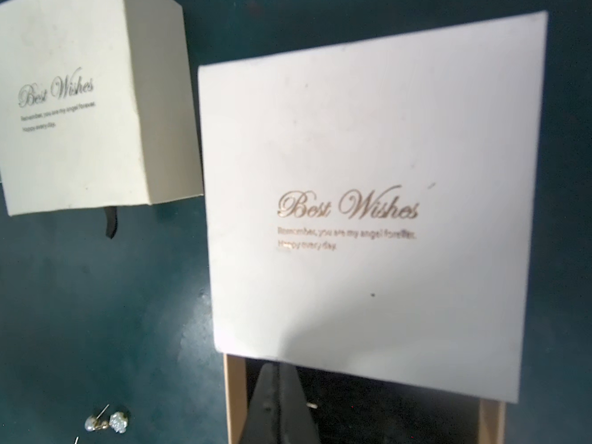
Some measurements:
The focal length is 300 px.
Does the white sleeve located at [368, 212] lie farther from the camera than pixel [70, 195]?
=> nope
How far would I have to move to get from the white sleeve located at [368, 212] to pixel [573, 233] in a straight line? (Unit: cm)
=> roughly 8 centimeters
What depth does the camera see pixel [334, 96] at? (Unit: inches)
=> roughly 4 inches
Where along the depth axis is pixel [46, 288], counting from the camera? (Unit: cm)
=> roughly 18 centimeters
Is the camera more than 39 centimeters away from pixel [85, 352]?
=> nope
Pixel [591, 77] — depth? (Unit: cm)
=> roughly 11 centimeters
